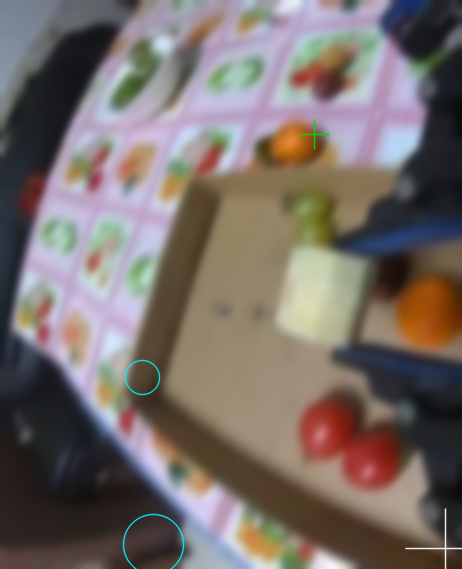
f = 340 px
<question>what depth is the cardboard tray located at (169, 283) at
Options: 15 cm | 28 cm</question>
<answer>28 cm</answer>
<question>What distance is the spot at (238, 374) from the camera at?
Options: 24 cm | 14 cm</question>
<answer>24 cm</answer>
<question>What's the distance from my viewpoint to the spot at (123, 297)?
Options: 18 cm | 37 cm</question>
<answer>37 cm</answer>
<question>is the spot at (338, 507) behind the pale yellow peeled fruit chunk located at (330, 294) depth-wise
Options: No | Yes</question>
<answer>Yes</answer>
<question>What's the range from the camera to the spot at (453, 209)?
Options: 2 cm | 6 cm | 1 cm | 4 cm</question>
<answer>6 cm</answer>
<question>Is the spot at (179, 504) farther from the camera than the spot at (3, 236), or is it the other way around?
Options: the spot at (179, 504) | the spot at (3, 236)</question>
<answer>the spot at (3, 236)</answer>
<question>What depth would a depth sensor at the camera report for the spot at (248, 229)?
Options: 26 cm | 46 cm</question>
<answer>26 cm</answer>
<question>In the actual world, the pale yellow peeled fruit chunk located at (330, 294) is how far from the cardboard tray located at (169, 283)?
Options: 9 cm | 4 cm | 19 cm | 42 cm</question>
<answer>19 cm</answer>
